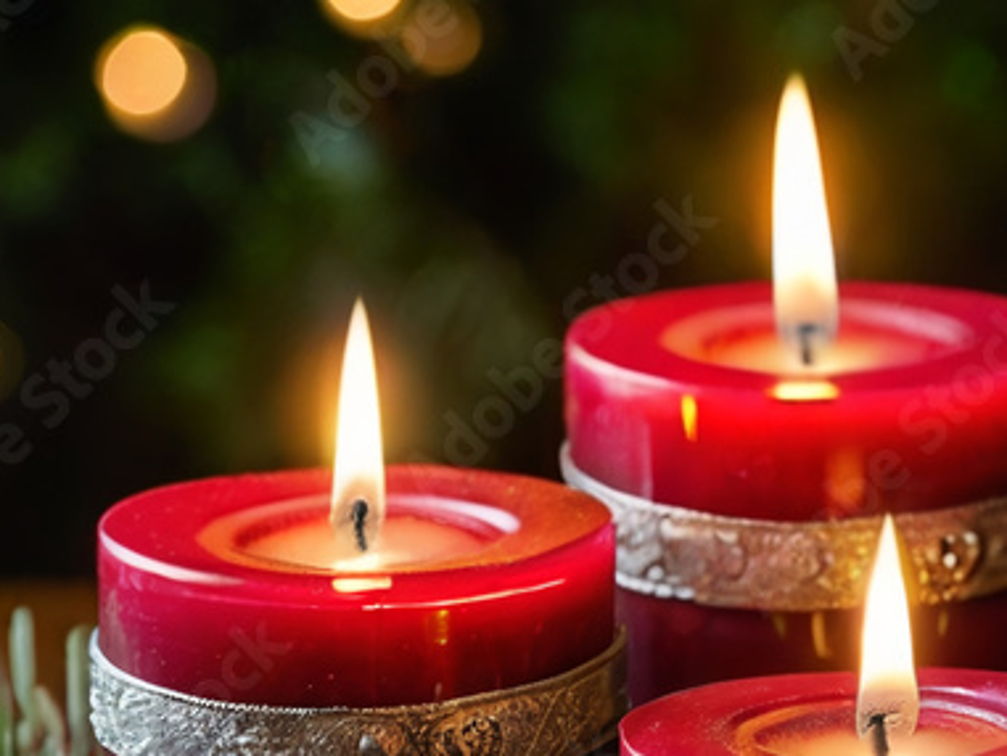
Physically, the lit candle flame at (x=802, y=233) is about 2 inches in length.
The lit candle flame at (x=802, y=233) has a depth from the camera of 24 inches.
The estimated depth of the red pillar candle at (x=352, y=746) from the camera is 21 inches.
